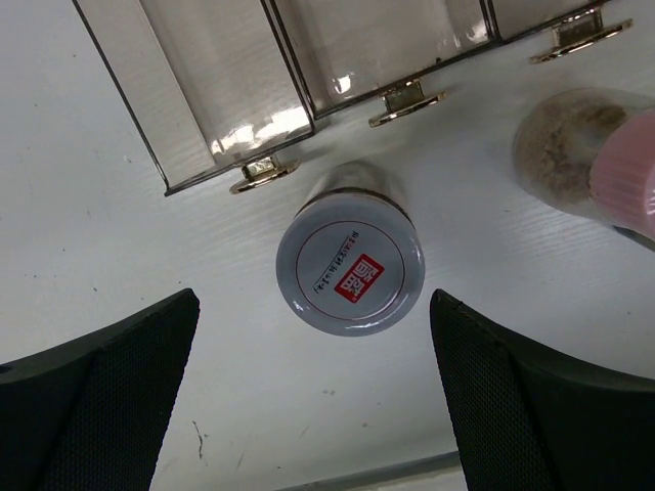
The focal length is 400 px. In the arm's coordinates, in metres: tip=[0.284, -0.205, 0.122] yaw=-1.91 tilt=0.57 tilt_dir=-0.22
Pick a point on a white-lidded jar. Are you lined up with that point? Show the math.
White-lidded jar: pixel (349, 265)
Spot straight below the gripper: (316, 277)
Gap right in the picture: about 0.014 m
Gap up in the picture: about 0.006 m
Picture right, in the arm's axes = (cos(yaw), sin(yaw)) = (cos(-1.91), sin(-1.91)) = (-0.333, -0.943)
Picture up, in the arm's axes = (-sin(yaw), cos(yaw)) = (0.943, -0.333)
Move = gap right * picture right + gap up * picture up = 0.014 * (-0.333, -0.943) + 0.006 * (0.943, -0.333) = (0.001, -0.015) m
Goal = tip + move = (0.284, -0.205) + (0.001, -0.015) = (0.285, -0.220) m
Length of the move = sqrt(0.001^2 + (-0.015)^2) = 0.015 m
Lined up (within 0.02 m)? 0.015 < 0.02, so yes
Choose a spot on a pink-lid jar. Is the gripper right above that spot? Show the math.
Pink-lid jar: pixel (585, 142)
Spot straight below the gripper: (316, 277)
Gap right in the picture: about 0.137 m
Gap up in the picture: about 0.051 m
Picture right, in the arm's axes = (cos(yaw), sin(yaw)) = (cos(-1.91), sin(-1.91)) = (-0.333, -0.943)
Picture up, in the arm's axes = (-sin(yaw), cos(yaw)) = (0.943, -0.333)
Move = gap right * picture right + gap up * picture up = 0.137 * (-0.333, -0.943) + 0.051 * (0.943, -0.333) = (0.002, -0.146) m
Goal = tip + move = (0.284, -0.205) + (0.002, -0.146) = (0.286, -0.351) m
Length of the move = sqrt(0.002^2 + (-0.146)^2) = 0.146 m
Lined up (within 0.02 m)? 0.146 >= 0.02, so no
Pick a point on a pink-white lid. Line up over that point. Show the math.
Pink-white lid: pixel (621, 181)
Spot straight below the gripper: (316, 277)
Gap right in the picture: about 0.108 m
Gap up in the picture: about 0.042 m
Picture right, in the arm's axes = (cos(yaw), sin(yaw)) = (cos(-1.91), sin(-1.91)) = (-0.333, -0.943)
Picture up, in the arm's axes = (-sin(yaw), cos(yaw)) = (0.943, -0.333)
Move = gap right * picture right + gap up * picture up = 0.108 * (-0.333, -0.943) + 0.042 * (0.943, -0.333) = (0.004, -0.116) m
Goal = tip + move = (0.284, -0.205) + (0.004, -0.116) = (0.288, -0.321) m
Length of the move = sqrt(0.004^2 + (-0.116)^2) = 0.116 m
Lined up already (within 0.02 m)? 0.116 >= 0.02, so no
